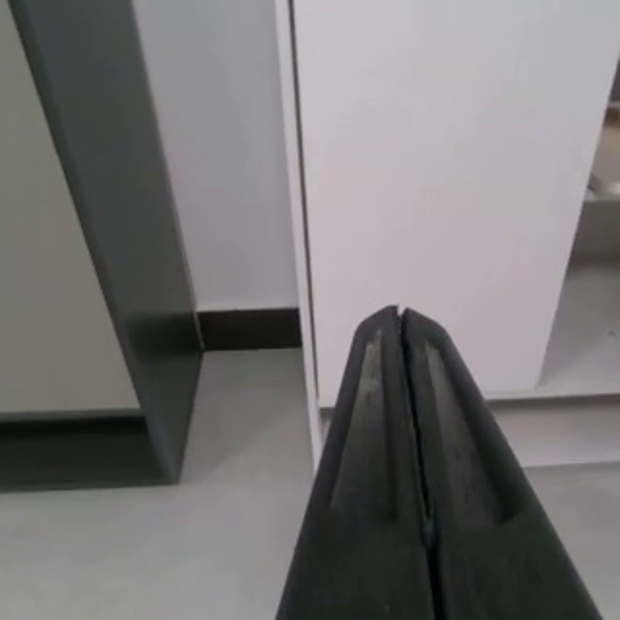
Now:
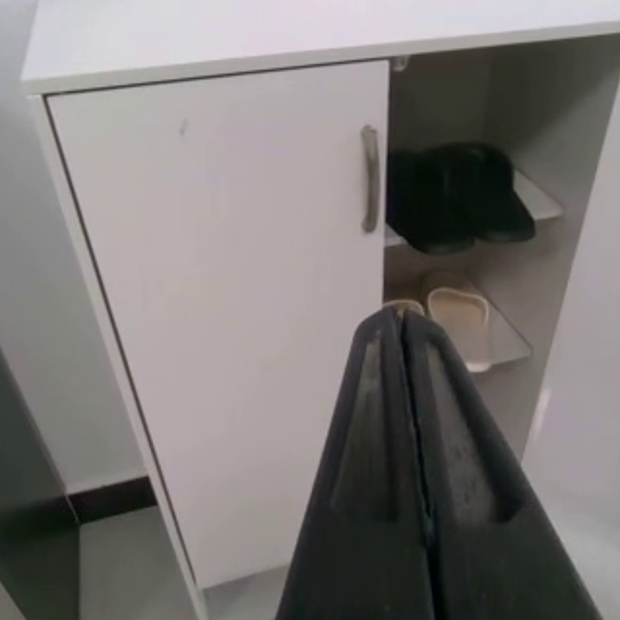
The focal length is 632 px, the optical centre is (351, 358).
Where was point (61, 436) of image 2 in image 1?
[201, 242]
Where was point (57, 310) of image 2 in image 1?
[220, 79]
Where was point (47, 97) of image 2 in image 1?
out of view
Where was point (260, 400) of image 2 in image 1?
[442, 142]
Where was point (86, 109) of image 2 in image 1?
out of view
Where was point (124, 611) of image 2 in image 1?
[235, 439]
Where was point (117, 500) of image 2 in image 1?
[245, 334]
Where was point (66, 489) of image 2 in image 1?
[197, 306]
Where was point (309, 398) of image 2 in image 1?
[502, 154]
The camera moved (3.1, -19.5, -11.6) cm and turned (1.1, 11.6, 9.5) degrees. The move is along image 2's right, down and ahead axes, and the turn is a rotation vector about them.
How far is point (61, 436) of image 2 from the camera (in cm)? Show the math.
In image 1: (201, 242)
Lens distortion: small
Corrected for the turn = (201, 242) rotated by (-1.1, -11.6, -9.5) degrees = (40, 286)
Shift in y = 286 - 436 = -150 px
Pixels from centre = 286 - 358 = -72 px
Depth = (focal length * move down - pixels from centre * move ahead) / shift = (632 * (-19.5) - (-72) * (-11.6)) / (-150) = (-12324 - 835.2) / (-150) = -13159.2 / (-150) = 87.7 cm
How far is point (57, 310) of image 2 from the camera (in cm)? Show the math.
In image 1: (220, 79)
Lens distortion: small
Corrected for the turn = (220, 79) rotated by (-1.1, -11.6, -9.5) degrees = (33, 111)
Shift in y = 111 - 310 = -199 px
Pixels from centre = 111 - 358 = -247 px
Depth = (focal length * move down - pixels from centre * move ahead) / shift = (632 * (-19.5) - (-247) * (-11.6)) / (-199) = (-12324 - 2865.2) / (-199) = -15189.2 / (-199) = 76.3 cm
